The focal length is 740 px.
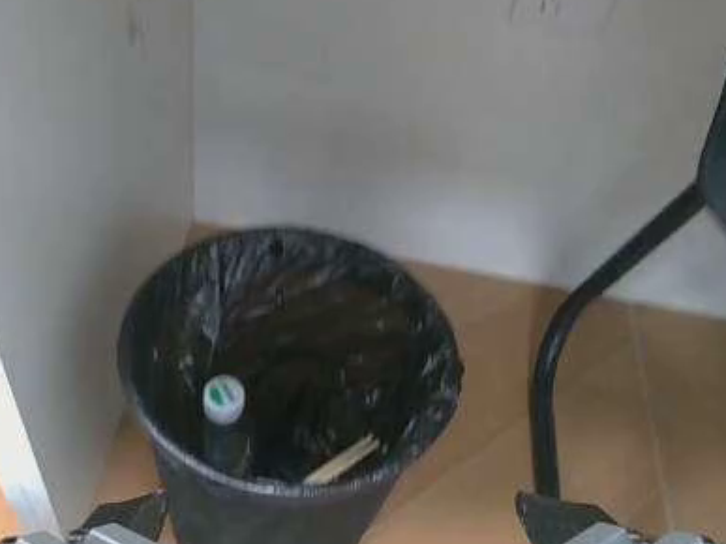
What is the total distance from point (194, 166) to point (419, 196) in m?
0.284

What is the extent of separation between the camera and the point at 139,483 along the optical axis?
0.684 meters

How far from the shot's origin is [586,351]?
0.925m

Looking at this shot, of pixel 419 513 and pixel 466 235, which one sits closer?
pixel 419 513

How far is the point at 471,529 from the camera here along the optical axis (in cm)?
74.5

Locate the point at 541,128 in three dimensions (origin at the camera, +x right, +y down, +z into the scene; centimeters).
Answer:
(20.1, -16.1, 86.6)

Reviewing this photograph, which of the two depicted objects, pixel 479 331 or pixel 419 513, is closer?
pixel 419 513

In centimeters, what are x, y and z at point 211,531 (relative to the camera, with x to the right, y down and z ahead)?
(-11.1, 19.0, 51.5)

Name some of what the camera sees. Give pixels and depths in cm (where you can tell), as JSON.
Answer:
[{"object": "black bin", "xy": [289, 370]}, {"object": "chair leg", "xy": [606, 276], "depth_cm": 79.3}]

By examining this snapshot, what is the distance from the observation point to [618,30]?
0.786 meters

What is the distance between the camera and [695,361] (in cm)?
95.1

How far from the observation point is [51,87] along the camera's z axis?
430mm

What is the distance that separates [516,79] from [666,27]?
0.151 meters

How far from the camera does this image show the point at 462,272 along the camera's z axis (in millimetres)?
995

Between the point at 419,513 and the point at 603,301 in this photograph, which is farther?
the point at 603,301

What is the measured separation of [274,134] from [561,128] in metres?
0.330

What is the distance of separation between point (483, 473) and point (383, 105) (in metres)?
0.426

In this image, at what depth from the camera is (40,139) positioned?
1.391ft
